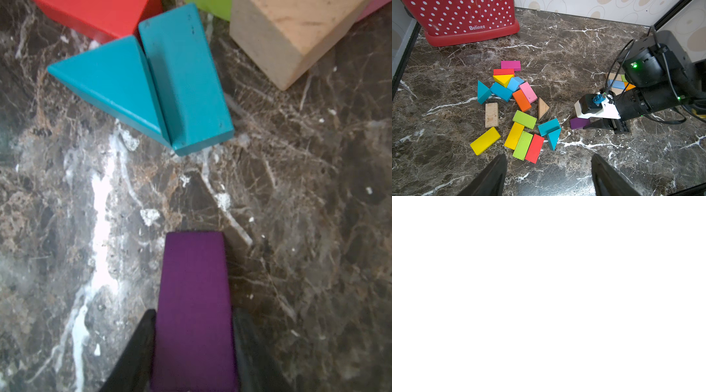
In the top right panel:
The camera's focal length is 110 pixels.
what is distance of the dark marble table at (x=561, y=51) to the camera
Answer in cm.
Looking through the camera, the dark marble table at (x=561, y=51) is about 44.0 cm away.

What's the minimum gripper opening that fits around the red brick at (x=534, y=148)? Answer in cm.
To grasp the red brick at (x=534, y=148), the gripper must open about 3.0 cm.

